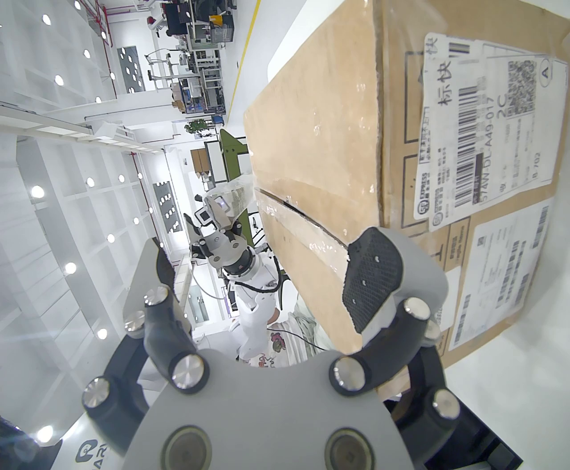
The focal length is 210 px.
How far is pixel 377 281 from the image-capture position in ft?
0.264

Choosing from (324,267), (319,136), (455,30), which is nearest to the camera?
(455,30)

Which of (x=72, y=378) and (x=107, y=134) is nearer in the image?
(x=72, y=378)

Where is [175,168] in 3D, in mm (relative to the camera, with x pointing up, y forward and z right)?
(1810, 6512, -3157)

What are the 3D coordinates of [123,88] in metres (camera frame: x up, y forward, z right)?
(3.782, 5.492, -4.210)

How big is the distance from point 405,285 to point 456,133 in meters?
0.070

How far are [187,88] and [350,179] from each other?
674.9 centimetres

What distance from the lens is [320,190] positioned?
140 mm

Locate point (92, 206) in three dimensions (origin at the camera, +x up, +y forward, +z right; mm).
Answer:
(466, 4732, -4277)

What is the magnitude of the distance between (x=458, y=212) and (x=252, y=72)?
12.016 ft

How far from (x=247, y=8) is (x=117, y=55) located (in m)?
5.042

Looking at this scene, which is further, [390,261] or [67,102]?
[67,102]

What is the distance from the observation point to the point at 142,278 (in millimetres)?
92

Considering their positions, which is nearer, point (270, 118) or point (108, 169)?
point (270, 118)

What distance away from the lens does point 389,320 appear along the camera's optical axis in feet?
0.229

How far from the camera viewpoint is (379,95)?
7.5 cm

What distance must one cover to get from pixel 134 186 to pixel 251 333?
759.6cm

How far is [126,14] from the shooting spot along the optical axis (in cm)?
490.2

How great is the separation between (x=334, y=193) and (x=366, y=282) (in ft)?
0.187

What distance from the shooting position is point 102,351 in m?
4.192

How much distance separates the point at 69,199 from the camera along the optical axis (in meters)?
4.155

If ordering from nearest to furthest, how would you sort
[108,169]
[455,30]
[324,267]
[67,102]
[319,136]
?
[455,30]
[319,136]
[324,267]
[67,102]
[108,169]

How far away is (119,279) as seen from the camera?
16.649 ft
